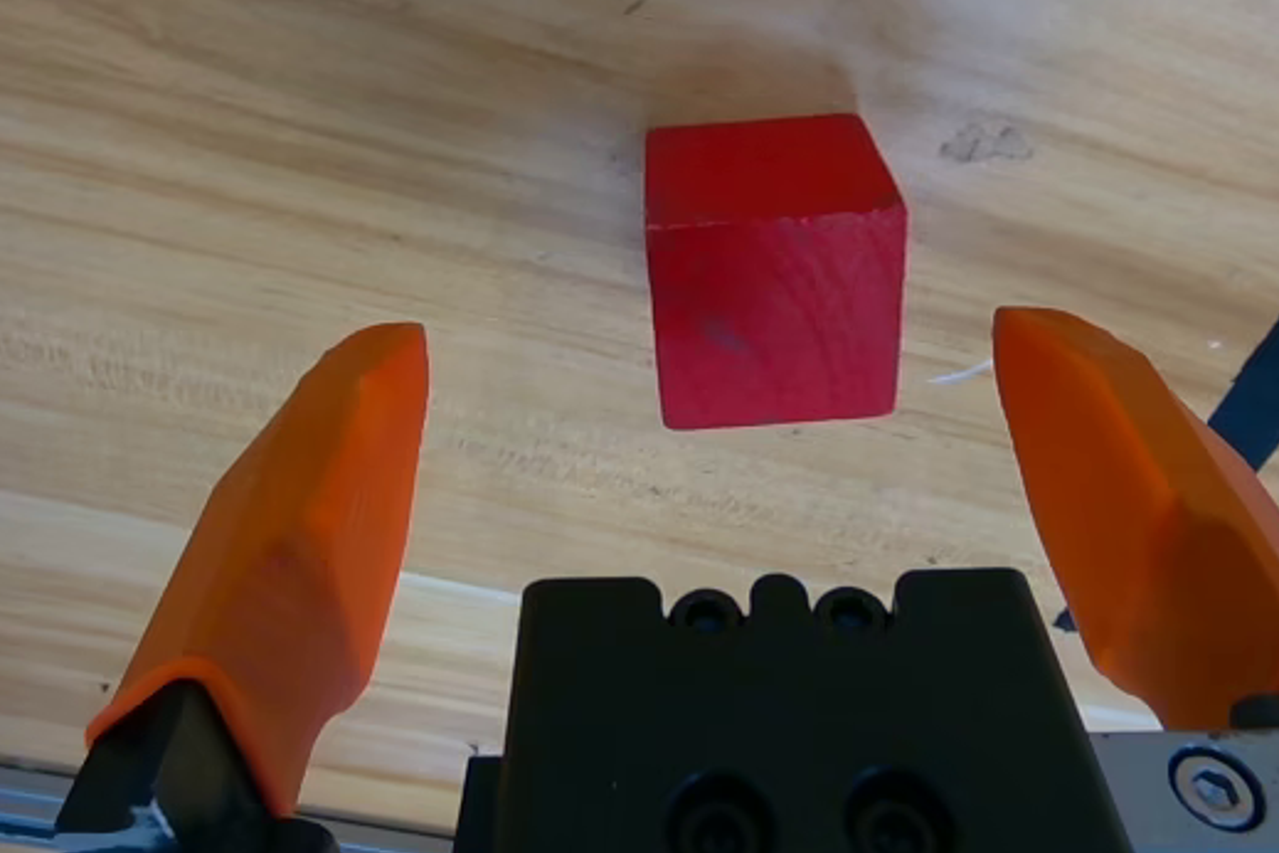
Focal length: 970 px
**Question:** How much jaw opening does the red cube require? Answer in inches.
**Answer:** 1.6 inches

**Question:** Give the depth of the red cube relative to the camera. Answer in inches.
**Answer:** 6.0 inches

